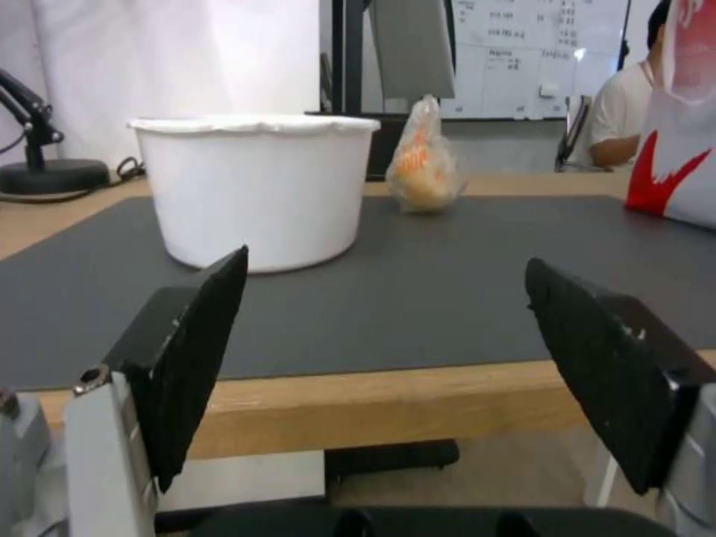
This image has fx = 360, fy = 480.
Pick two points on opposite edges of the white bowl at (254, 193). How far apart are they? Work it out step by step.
Physical size ≈ 17.3 cm
Edge pixels: (153, 194), (362, 192)
Size in pixels = √((362 − 153)² + (194 − 192)²) = 209 px
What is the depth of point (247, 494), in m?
1.06
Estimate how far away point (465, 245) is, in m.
0.37
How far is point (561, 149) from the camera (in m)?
2.17
